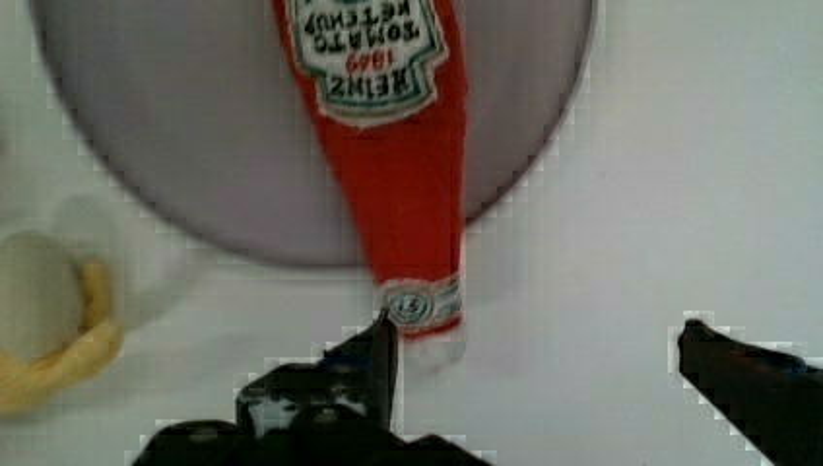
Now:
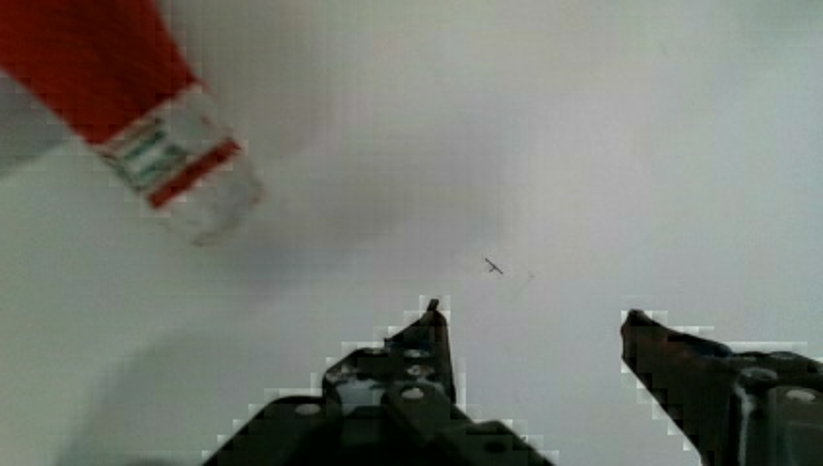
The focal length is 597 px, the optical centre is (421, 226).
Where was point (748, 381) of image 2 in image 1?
on the gripper
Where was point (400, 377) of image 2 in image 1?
on the gripper
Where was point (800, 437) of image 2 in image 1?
on the gripper
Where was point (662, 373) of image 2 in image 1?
on the gripper
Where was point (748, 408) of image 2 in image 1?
on the gripper
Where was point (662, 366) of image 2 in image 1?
on the gripper
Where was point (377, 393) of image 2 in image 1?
on the gripper
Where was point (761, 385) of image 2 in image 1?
on the gripper
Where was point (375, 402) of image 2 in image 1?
on the gripper
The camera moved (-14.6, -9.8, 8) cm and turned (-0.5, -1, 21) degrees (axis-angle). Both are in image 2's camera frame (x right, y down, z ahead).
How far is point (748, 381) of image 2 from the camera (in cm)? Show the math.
Same point in image 1: it moves with the camera, so can't triangulate
Estimated depth: about 11.9 cm
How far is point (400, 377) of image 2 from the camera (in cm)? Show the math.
Same point in image 1: it moves with the camera, so can't triangulate
Estimated depth: about 12.0 cm
